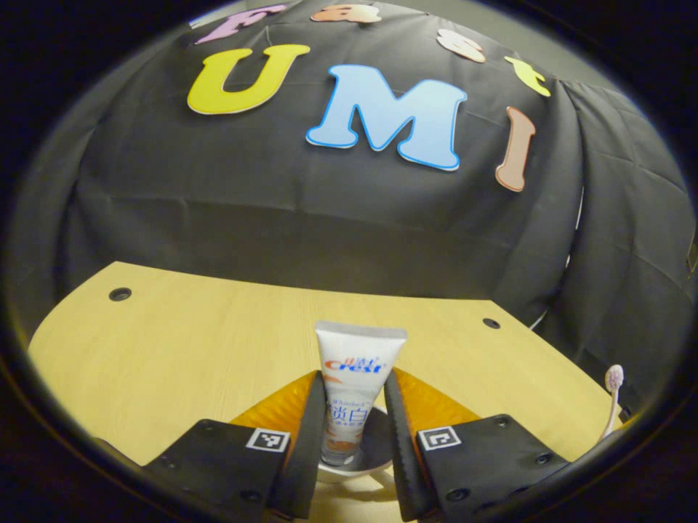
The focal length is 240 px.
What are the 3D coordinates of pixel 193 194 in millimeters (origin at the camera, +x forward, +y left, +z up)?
(468, 393, 195)

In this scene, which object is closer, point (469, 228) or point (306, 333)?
point (306, 333)

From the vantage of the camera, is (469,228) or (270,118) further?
(469,228)

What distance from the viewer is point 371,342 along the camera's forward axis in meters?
0.097

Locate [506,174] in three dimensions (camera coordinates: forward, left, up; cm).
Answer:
(54.1, -47.4, 30.4)

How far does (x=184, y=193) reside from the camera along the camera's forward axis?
0.462 meters

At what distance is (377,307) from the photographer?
1.703 feet

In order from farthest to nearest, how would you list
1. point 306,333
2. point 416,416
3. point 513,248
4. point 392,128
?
point 513,248 > point 392,128 > point 306,333 > point 416,416

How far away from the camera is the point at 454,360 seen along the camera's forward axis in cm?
36.0

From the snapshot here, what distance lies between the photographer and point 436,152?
1.659 feet

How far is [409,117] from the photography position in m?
0.464

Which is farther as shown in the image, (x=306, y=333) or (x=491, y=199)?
(x=491, y=199)

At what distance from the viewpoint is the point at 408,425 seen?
70mm

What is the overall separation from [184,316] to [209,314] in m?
0.049

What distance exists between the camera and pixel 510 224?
0.593 metres

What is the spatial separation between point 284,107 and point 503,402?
81.1 centimetres

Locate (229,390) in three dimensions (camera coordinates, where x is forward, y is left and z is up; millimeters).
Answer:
(213, 146, -175)

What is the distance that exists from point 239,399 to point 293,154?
0.535 metres

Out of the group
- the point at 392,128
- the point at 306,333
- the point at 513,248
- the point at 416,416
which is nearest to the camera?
the point at 416,416

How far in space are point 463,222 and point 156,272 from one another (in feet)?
2.653

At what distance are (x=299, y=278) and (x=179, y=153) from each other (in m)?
0.508

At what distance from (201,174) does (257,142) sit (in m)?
0.167

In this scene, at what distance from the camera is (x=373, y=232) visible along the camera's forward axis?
55.8 centimetres
